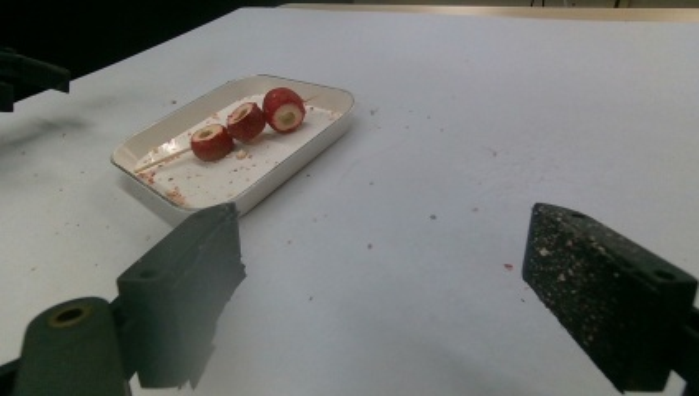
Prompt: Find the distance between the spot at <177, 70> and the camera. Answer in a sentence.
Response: I'd say 454 mm.

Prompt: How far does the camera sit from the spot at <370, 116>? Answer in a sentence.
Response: I'd estimate 278 mm.

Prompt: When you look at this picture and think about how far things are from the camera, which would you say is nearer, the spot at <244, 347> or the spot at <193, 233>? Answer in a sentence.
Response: The spot at <193, 233> is closer.

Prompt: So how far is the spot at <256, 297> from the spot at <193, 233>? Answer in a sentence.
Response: My estimate is 102 mm.

